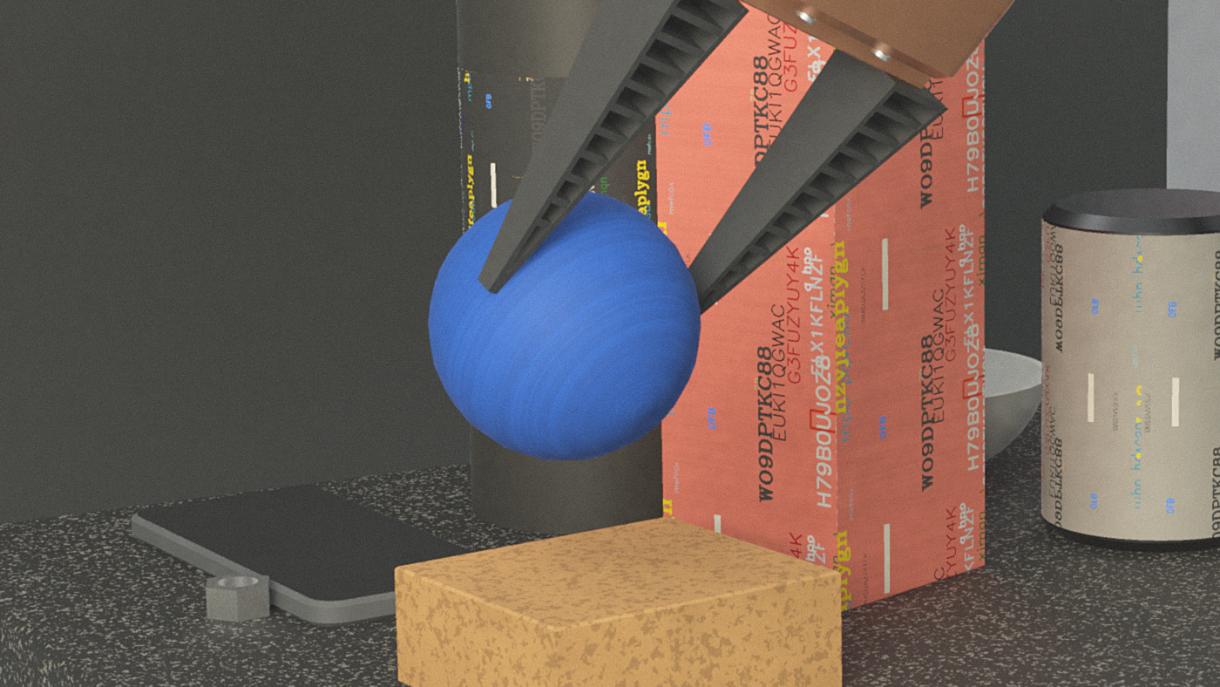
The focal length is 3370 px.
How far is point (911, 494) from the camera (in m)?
1.053
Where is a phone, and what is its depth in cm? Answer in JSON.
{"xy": [297, 548], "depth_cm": 109.5}
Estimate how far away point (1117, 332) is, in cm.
108.6
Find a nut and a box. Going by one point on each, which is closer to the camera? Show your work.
Nut: pixel (238, 597), depth ≈ 103.8 cm
Box: pixel (620, 614), depth ≈ 91.0 cm
Compare the depths: 91.0 < 103.8
Closer to the camera: box
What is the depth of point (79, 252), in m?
1.371
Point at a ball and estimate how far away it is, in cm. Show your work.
Position in the image: (568, 333)
Edge pixels: (430, 341), (700, 314)
Apparent span = √((700 − 430)² + (341 − 314)²) = 271 px
Actual span ≈ 6.5 cm
Depth = focal length × actual span / apparent span = 3370 × 6.5 / 271 = 80.8 cm
